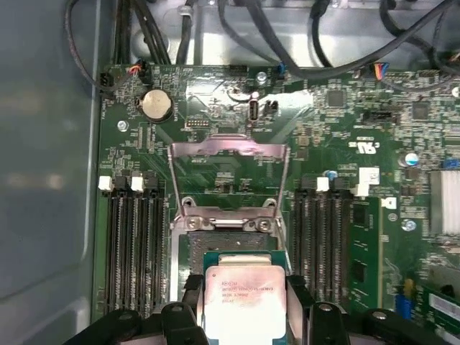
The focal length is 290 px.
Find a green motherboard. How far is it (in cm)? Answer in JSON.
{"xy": [358, 236], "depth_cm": 17.3}
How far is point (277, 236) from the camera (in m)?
0.188
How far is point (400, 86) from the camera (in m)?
0.182
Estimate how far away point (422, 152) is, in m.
0.193
